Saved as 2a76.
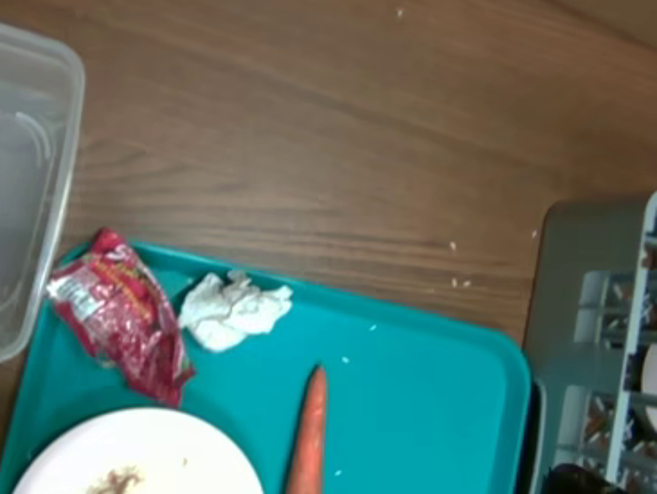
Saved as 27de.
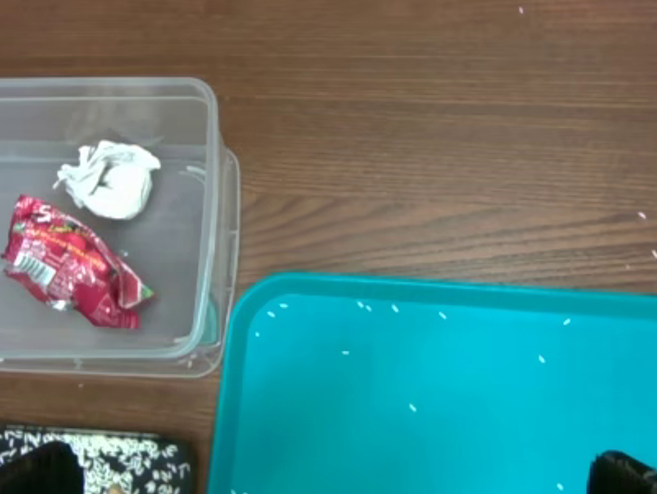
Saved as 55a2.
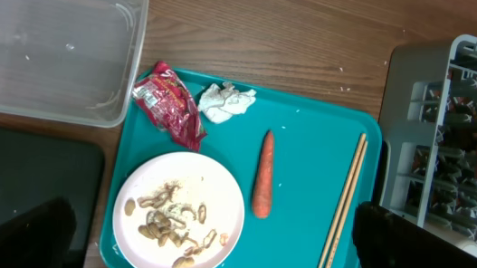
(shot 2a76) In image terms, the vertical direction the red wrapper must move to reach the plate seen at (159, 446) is down.
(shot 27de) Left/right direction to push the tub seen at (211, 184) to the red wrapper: left.
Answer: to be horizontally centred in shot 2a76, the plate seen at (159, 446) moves right.
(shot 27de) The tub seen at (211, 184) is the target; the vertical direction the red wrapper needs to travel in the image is up.
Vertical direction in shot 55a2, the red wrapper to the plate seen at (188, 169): down.
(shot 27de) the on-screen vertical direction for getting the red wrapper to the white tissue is up
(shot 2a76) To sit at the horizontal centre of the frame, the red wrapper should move right.
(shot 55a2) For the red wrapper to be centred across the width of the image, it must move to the right.
